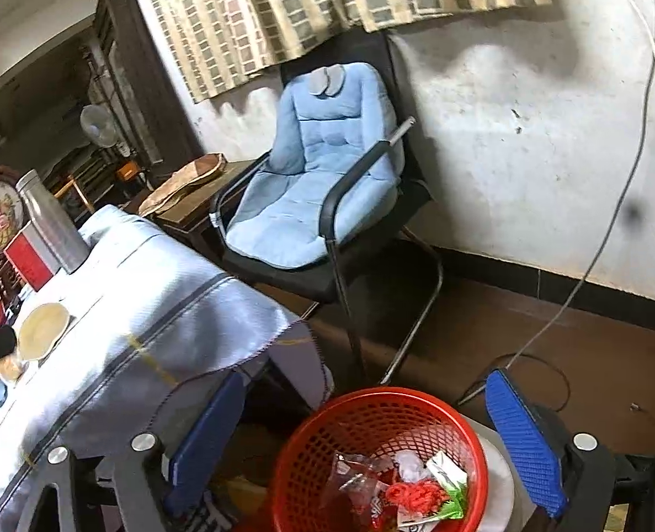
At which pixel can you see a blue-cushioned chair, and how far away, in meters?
[319,182], 1.009 meters

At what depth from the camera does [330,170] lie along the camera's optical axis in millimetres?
1017

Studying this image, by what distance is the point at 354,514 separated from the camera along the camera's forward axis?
0.321 m

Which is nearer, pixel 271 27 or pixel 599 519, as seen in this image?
pixel 599 519

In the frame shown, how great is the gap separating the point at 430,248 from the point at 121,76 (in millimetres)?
2043

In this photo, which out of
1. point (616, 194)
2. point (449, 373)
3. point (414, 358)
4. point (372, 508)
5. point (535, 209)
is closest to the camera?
point (372, 508)

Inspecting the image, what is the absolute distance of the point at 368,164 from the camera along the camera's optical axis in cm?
69.6

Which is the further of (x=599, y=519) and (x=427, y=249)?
(x=427, y=249)

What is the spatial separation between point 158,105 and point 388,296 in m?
1.681

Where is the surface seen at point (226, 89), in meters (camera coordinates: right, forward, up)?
(-0.435, 1.235, 0.729)

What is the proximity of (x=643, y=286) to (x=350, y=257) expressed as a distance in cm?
82.1

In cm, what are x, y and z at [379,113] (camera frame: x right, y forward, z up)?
(11.9, 76.7, 37.5)

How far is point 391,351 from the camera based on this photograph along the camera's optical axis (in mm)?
1039

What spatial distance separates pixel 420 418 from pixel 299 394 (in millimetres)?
130

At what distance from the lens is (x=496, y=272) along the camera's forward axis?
102.6cm

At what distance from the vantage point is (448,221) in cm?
103.6

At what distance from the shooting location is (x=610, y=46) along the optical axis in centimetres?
37.9

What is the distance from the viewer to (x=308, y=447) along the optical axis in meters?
0.329
